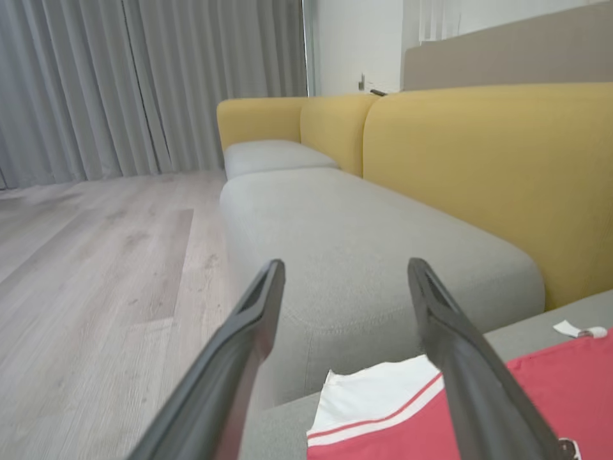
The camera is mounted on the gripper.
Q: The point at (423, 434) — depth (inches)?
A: Around 10.0 inches
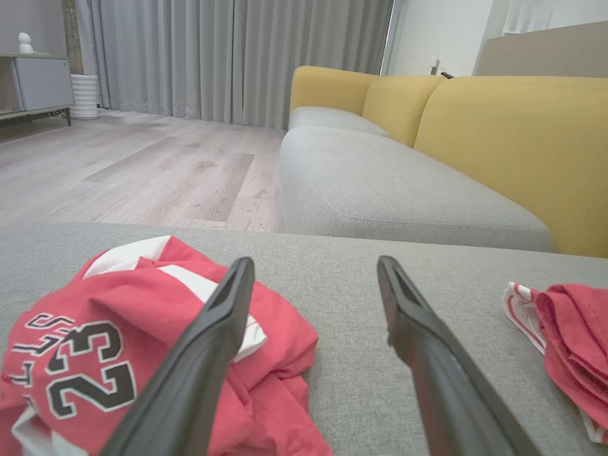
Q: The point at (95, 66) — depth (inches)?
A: Around 125.3 inches
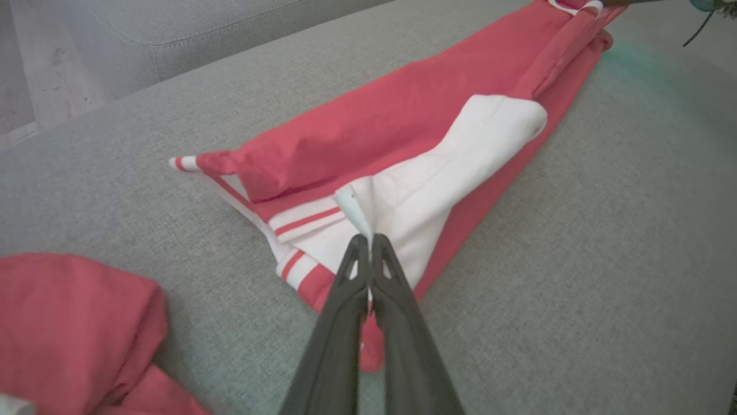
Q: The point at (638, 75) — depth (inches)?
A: Around 11.2 inches
